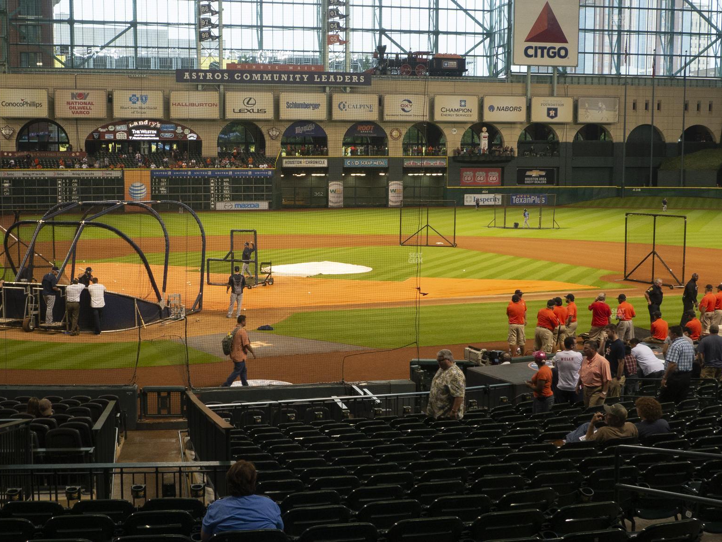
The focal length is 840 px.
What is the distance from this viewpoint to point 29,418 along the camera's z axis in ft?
35.6

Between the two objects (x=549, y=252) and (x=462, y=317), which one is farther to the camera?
(x=549, y=252)

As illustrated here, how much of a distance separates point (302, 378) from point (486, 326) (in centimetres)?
800

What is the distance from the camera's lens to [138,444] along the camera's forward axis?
14.1 meters

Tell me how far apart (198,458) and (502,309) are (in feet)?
59.4

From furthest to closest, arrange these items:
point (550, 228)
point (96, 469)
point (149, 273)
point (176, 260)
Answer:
point (550, 228) > point (176, 260) > point (149, 273) > point (96, 469)

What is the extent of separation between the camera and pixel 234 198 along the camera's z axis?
66.7 metres

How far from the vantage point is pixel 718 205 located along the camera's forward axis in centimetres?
7030

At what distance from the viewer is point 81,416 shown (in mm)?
12033

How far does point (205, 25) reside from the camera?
70702mm

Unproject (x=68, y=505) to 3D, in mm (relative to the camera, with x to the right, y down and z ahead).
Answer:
(-3403, 2734, 9567)

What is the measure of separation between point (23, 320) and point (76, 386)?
8623 mm

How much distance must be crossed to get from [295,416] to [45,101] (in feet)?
195

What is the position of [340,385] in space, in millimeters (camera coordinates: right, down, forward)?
(-429, 2367, 17464)

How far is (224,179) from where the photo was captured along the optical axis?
65.4m

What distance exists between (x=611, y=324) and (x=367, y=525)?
17438 millimetres

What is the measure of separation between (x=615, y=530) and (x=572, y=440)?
4.26m

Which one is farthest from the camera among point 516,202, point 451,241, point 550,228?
point 516,202

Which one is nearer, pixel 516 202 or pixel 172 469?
pixel 172 469

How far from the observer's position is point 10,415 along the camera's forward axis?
12006mm

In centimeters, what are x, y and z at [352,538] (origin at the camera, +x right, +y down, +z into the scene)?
(-7, 206, 652)

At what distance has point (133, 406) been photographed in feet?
51.3

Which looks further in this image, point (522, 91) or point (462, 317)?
point (522, 91)
